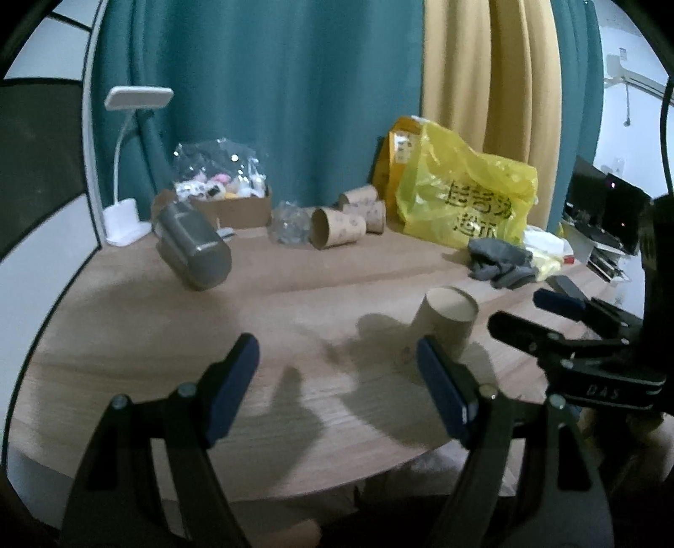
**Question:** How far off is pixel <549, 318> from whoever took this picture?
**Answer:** Approximately 32.0 cm

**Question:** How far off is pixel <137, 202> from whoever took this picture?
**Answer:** Approximately 45.0 cm

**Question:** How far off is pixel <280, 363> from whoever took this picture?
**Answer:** Approximately 23.9 cm

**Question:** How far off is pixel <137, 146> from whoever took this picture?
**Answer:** Approximately 37.7 cm

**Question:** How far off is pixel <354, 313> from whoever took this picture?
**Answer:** Approximately 31.4 cm

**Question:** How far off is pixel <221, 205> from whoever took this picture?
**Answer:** Approximately 45.5 cm

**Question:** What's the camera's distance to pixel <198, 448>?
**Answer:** Approximately 5.0 cm

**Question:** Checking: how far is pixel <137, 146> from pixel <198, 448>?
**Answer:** Approximately 59.6 cm

